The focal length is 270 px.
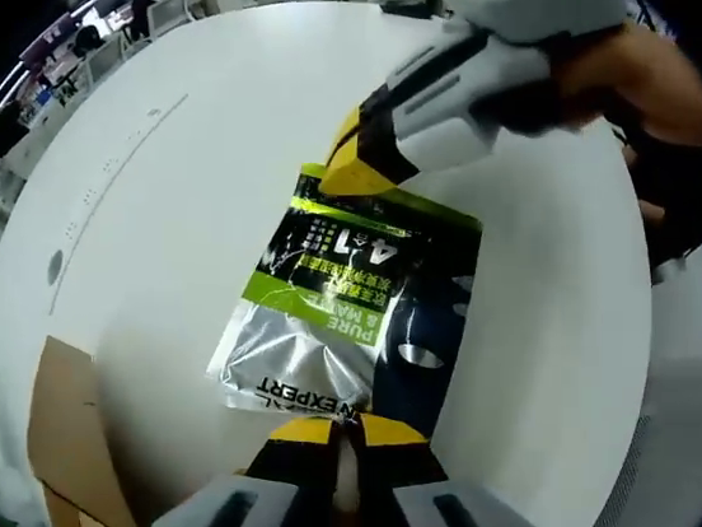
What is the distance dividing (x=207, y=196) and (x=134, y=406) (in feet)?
0.507

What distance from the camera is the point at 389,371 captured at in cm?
11.6

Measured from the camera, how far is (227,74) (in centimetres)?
23.7

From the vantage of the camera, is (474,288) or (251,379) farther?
(474,288)

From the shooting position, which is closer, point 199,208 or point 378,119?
point 378,119

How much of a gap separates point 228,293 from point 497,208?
7.14 inches

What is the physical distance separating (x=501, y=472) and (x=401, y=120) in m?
0.188

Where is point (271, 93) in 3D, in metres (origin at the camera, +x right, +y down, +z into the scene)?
(-0.074, -0.165, 0.212)

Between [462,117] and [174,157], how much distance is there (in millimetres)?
226

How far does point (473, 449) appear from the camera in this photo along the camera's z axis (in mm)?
109

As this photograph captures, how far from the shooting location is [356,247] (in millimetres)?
143

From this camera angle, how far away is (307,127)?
0.189m

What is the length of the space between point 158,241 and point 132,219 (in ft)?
0.153

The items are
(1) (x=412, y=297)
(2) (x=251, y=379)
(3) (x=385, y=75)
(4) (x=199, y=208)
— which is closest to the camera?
(2) (x=251, y=379)

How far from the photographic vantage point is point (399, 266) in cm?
13.9

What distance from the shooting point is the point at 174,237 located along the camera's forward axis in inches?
6.13

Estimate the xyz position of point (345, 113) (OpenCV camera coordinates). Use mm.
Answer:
(-4, -123, 195)

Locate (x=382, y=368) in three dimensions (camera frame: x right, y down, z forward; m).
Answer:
(0.015, 0.048, 0.116)

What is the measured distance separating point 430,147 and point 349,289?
7.8 centimetres

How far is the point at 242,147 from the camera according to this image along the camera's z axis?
0.184 m

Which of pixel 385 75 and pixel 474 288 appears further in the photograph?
pixel 385 75

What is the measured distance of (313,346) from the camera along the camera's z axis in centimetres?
11.7

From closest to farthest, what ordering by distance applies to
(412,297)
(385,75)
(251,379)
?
(251,379) → (412,297) → (385,75)
